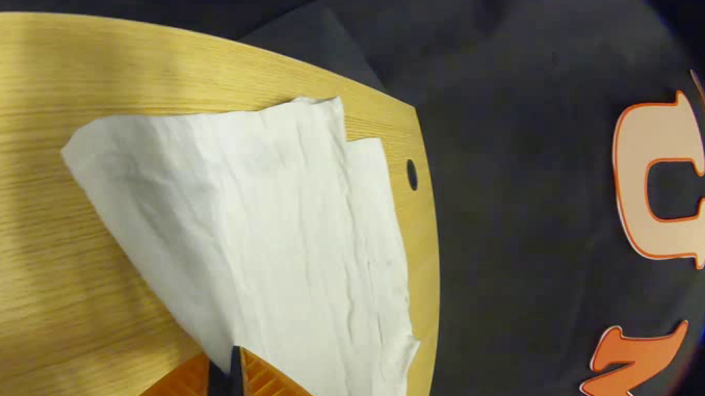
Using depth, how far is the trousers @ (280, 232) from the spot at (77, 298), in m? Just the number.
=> 0.148
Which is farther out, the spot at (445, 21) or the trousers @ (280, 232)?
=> spot at (445, 21)
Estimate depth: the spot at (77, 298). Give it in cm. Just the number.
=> 10.8
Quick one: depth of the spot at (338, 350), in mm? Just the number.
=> 292
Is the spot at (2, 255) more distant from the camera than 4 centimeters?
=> Yes
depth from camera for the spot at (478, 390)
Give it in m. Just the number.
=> 0.701
